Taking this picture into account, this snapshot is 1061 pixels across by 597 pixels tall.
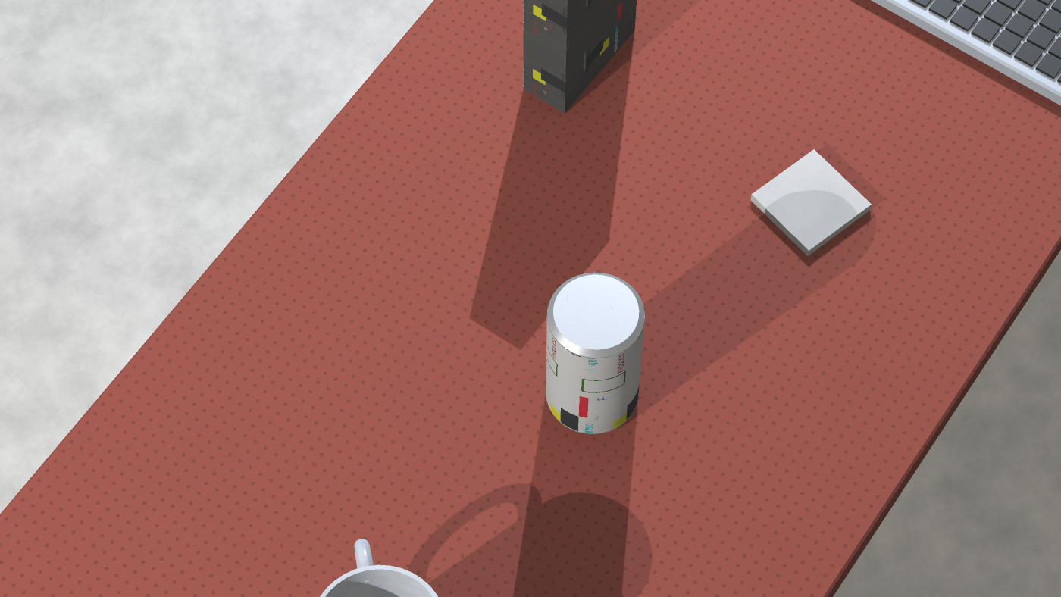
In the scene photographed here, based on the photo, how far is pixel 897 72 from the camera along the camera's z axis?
1980 millimetres

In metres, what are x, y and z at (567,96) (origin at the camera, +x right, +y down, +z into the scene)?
(0.028, -0.152, 1.944)

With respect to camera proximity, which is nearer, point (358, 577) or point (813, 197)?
point (358, 577)

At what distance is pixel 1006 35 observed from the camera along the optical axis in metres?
1.977

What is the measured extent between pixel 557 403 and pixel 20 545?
1.264ft

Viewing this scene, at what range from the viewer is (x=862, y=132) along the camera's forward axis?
1.953 metres

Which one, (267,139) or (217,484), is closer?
(217,484)

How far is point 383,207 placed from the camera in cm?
191.9

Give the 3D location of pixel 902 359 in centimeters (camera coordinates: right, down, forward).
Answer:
(26.8, 4.4, 185.6)

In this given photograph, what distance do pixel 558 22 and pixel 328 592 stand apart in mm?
467

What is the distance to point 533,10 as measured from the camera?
187.3cm

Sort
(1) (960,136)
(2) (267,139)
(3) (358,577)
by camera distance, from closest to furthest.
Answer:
1. (3) (358,577)
2. (1) (960,136)
3. (2) (267,139)

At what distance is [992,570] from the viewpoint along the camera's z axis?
2494 millimetres

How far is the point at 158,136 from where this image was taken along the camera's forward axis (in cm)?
273.9

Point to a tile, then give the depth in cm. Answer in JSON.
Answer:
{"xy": [811, 202], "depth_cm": 191.2}

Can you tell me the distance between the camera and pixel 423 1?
9.277ft

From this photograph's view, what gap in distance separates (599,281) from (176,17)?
46.87 inches

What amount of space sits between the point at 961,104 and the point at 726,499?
0.383 metres
